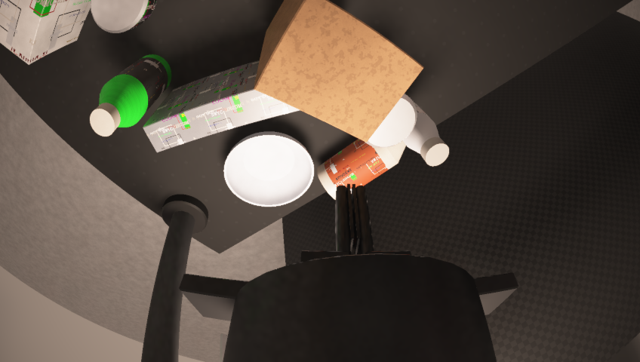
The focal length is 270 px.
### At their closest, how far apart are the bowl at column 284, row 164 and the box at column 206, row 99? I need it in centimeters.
5.6

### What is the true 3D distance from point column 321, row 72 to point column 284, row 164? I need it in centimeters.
29.8

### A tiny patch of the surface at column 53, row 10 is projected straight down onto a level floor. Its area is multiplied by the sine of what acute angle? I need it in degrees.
0

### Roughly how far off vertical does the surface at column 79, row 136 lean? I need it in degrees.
90

